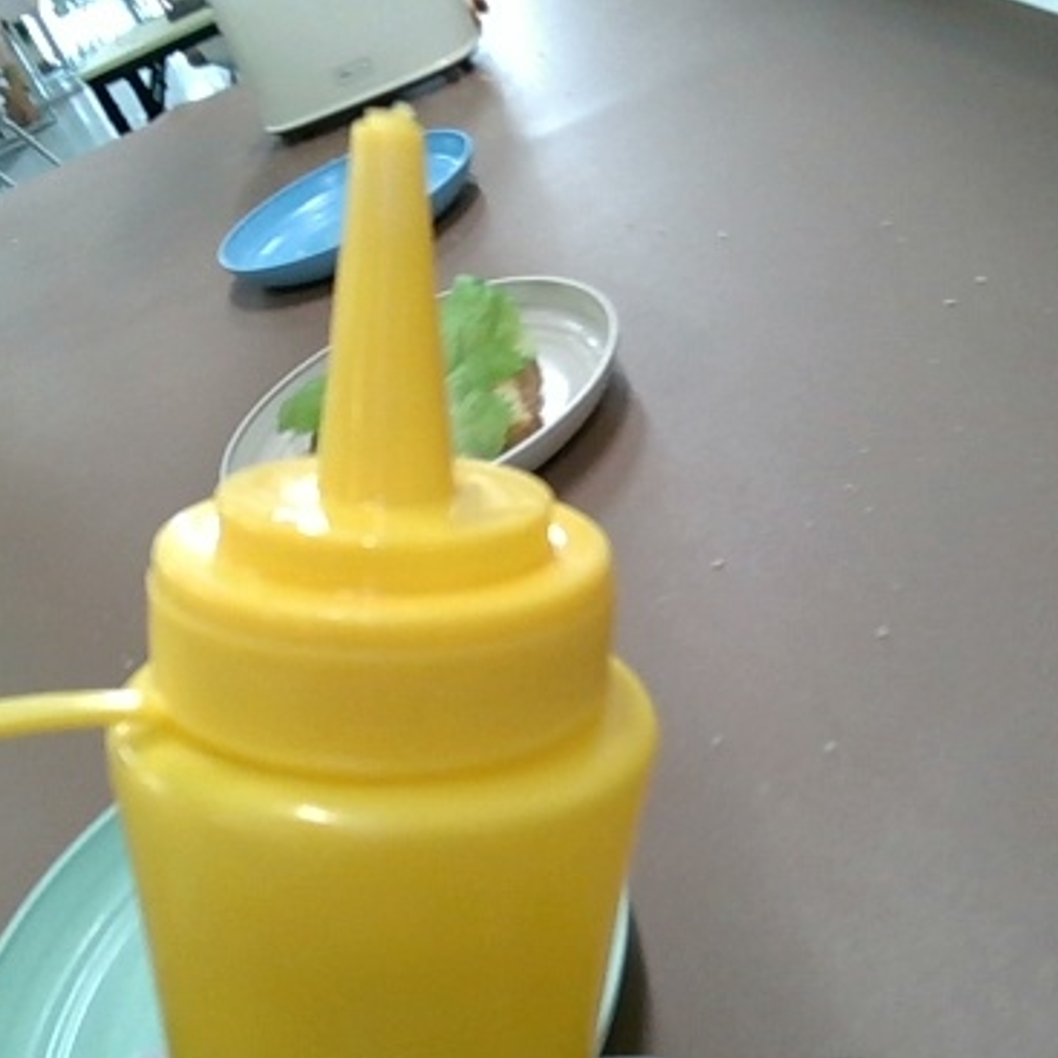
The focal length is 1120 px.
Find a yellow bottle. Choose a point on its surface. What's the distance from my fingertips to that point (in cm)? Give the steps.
Where the fingertips would meet: pixel (412, 1010), depth ≈ 16.4 cm
Yellow bottle: pixel (379, 785), depth ≈ 7.3 cm
Forward = object depth - fingertip depth = 7.3 - 16.4 = -9.1 cm
Right of the fingertips ≈ 0.4 cm
Down from the fingertips ≈ -4.8 cm
Straight-line distance = √(forward² + right² + down²) = √((-9.1)² + 0.4² + (-4.8)²) = 10.3 cm
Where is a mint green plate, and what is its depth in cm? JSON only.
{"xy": [59, 1010], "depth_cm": 32.7}
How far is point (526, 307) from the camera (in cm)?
55.9
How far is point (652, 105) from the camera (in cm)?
78.0
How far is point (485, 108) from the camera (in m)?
0.931
